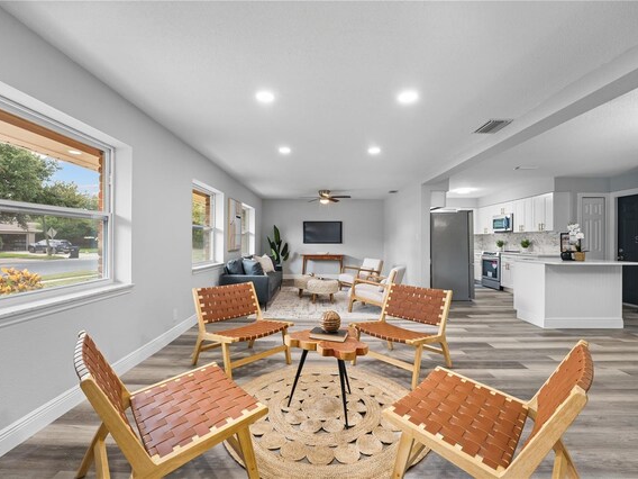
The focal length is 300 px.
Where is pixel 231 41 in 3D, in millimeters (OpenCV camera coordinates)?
(-526, -1200, 1788)

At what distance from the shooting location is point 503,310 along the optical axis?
507cm

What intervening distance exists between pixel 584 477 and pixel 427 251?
3.98 m

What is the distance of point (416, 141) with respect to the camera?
363 cm

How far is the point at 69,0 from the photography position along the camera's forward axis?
149cm

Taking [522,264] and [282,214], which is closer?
[522,264]

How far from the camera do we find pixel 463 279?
5.84m

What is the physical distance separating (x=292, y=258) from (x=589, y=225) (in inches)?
267

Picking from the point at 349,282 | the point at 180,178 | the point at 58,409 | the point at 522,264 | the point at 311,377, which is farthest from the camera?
the point at 349,282

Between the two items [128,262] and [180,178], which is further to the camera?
[180,178]

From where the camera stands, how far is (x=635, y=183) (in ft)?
17.8

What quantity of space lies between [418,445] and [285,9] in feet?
7.73

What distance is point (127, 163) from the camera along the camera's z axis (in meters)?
2.65

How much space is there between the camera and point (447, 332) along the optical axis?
3871mm

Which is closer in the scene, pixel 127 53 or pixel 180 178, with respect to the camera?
pixel 127 53

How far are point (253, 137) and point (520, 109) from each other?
2718mm

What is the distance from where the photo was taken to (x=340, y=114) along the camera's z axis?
2.85m

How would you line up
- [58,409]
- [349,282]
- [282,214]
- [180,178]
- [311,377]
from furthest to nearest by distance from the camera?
[282,214] > [349,282] > [180,178] > [311,377] > [58,409]

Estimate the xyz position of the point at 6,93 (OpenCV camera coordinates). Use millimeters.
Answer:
(-1798, -837, 1685)

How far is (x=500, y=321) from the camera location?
14.6 feet

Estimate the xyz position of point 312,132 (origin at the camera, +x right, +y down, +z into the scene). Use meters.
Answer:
(-0.07, -1.20, 3.32)

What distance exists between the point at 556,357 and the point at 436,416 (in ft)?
8.49

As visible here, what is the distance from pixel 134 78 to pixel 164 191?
124 centimetres
